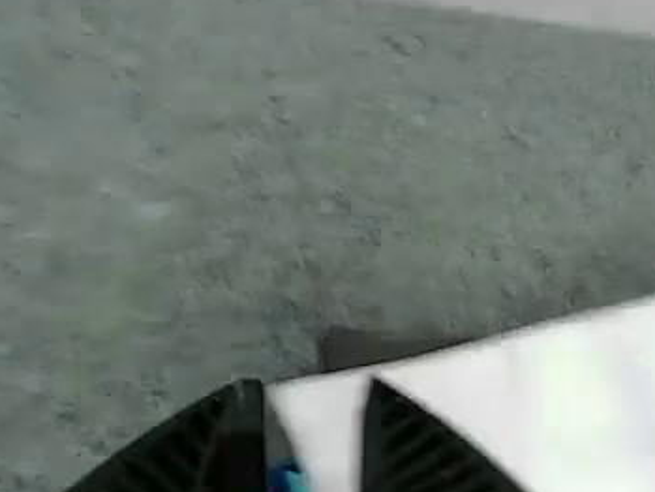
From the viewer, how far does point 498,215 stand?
0.364 metres

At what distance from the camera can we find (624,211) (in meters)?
0.395

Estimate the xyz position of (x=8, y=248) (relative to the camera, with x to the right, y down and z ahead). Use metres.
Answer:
(-0.105, 0.001, 0.279)

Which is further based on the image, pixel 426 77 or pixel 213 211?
pixel 426 77

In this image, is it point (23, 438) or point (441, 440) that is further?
point (23, 438)

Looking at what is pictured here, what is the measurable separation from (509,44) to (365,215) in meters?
0.138

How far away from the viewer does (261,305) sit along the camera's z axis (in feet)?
0.990

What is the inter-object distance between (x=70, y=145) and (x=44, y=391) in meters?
0.092

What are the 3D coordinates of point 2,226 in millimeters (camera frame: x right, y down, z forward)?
(-108, -7, 281)

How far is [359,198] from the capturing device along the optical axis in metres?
0.341

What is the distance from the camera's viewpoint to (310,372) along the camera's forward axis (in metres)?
0.297

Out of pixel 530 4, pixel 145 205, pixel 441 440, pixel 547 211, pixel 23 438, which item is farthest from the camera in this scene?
pixel 530 4

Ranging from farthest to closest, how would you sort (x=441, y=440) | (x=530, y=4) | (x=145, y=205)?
(x=530, y=4) > (x=145, y=205) > (x=441, y=440)

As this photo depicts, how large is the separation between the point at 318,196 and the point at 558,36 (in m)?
0.179

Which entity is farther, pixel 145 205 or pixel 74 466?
pixel 145 205

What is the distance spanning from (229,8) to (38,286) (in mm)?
152

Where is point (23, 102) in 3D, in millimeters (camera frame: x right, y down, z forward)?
(-109, -51, 305)

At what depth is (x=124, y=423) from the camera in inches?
10.44

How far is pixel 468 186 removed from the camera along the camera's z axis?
36.5 centimetres

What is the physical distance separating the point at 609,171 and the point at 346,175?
13.6cm

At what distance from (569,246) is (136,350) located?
19.4 cm

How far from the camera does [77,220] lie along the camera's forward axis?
0.292 metres

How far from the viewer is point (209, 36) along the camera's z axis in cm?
35.0
